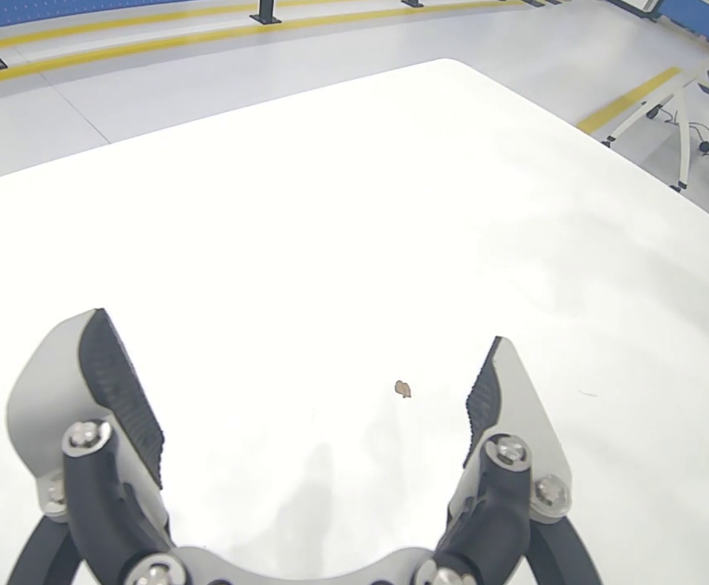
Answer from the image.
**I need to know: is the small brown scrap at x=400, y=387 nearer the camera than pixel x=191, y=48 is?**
Yes

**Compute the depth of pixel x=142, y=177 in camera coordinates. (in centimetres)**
33.9 cm

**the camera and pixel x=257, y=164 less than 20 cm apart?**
No

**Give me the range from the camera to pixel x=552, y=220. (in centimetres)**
46.5 cm

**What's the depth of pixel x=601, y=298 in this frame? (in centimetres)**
40.0 cm

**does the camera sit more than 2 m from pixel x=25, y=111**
No

